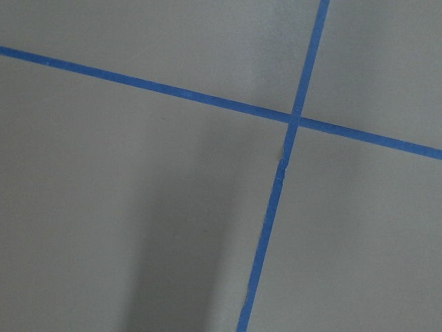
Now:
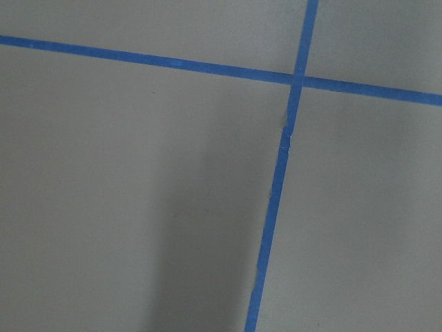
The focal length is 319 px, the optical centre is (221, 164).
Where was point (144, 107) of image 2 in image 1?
[153, 131]
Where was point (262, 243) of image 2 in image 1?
[254, 264]
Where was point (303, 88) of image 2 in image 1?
[299, 127]
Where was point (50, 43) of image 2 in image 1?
[67, 63]
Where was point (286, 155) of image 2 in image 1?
[281, 185]
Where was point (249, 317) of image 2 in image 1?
out of view
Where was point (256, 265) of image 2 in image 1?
[247, 285]
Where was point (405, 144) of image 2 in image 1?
[383, 184]
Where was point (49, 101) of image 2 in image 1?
[60, 117]
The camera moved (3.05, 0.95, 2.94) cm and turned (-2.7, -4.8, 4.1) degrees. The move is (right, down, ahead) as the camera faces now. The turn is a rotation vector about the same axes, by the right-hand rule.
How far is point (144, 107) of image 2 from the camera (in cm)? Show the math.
Match in image 1: (153, 131)
Lens distortion: small
With the camera's turn undone = (153, 131) rotated by (2.7, 4.8, -4.1) degrees = (178, 120)
Parallax in x = 178 - 144 = 34 px
Pixels from centre = 178 - 221 = -43 px
Depth = (focal length × move right - pixels from centre × move ahead) / parallax = (319 × 3.05 - (-43) × 2.94) / 34 = (972.95 - (-126.42)) / 34 = 1099.37 / 34 = 32.3 cm
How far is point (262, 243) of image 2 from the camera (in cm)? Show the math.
Match in image 1: (254, 264)
Lens distortion: small
With the camera's turn undone = (254, 264) rotated by (2.7, 4.8, -4.1) degrees = (287, 245)
Parallax in x = 287 - 262 = 25 px
Pixels from centre = 287 - 221 = 66 px
Depth = (focal length × move right - pixels from centre × move ahead) / parallax = (319 × 3.05 - 66 × 2.94) / 25 = (972.95 - 194.04) / 25 = 778.91 / 25 = 31.2 cm
